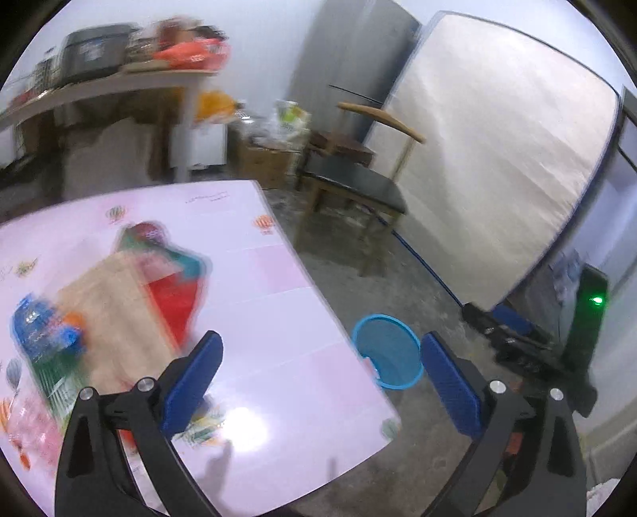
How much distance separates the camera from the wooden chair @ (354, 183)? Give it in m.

0.922 meters

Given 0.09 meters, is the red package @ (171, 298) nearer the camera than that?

No

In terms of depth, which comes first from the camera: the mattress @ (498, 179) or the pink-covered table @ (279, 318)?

The pink-covered table

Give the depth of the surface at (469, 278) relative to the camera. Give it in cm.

124.2 centimeters

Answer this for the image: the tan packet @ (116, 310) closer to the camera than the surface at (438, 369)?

No

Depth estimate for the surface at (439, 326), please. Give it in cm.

111.5 centimeters

